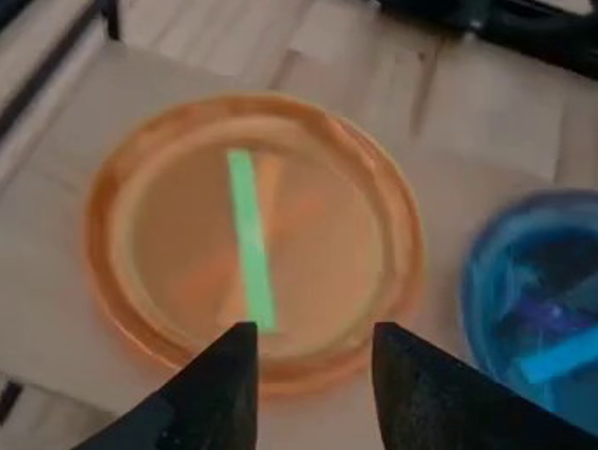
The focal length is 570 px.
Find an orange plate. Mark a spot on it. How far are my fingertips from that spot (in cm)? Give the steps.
Where the fingertips would meet: pixel (326, 356), depth ≈ 11.0 cm
Orange plate: pixel (179, 237), depth ≈ 26.3 cm
Forward = object depth − fingertip depth = 26.3 − 11.0 = 15.3 cm
Right of the fingertips ≈ -5.4 cm
Down from the fingertips ≈ -2.8 cm
Distance = √(forward² + right² + down²) = √(15.3² + (-5.4)² + (-2.8)²) = 16.5 cm
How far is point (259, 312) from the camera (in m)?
0.250
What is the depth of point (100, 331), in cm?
24.0
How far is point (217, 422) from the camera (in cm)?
6.7
